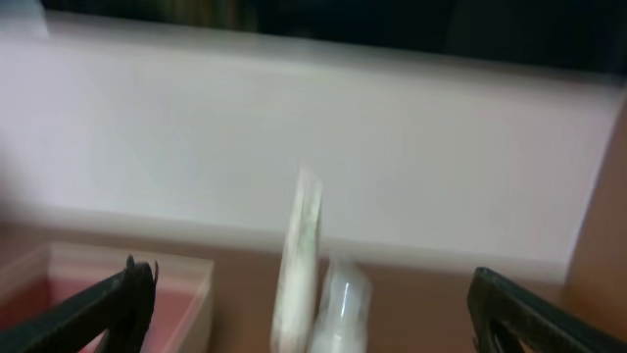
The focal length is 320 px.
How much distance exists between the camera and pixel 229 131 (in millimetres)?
609

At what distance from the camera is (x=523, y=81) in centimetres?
59.3

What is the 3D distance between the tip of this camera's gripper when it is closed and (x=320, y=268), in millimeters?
538

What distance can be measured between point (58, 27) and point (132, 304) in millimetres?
703

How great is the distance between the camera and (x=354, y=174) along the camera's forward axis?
0.63 meters

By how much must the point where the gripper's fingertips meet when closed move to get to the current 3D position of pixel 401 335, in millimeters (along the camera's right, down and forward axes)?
(129, 193, 353)

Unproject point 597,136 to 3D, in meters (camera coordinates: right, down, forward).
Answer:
(0.559, -0.074, 0.614)

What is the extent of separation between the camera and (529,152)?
2.038 feet

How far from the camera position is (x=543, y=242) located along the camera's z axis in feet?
2.16

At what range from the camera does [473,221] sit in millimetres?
648

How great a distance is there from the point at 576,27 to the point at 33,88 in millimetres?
1020

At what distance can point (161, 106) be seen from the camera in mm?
596

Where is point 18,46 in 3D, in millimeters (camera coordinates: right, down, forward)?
(-533, -234, 575)

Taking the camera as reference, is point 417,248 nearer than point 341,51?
No

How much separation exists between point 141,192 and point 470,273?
0.69 meters

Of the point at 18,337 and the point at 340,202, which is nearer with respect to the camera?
the point at 18,337

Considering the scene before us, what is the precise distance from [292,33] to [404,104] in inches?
9.73

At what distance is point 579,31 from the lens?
58.7 centimetres

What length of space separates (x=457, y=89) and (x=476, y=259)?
35.2 centimetres

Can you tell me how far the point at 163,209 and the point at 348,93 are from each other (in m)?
0.43

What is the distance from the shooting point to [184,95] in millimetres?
593

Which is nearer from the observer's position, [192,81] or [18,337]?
[18,337]

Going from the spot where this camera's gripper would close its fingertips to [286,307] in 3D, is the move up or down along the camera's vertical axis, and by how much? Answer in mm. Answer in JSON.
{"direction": "down", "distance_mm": 108}

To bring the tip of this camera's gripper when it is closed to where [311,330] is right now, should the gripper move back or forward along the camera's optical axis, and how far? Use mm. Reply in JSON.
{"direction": "forward", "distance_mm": 284}

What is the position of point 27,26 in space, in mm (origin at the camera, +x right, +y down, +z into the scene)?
(-508, -266, 567)
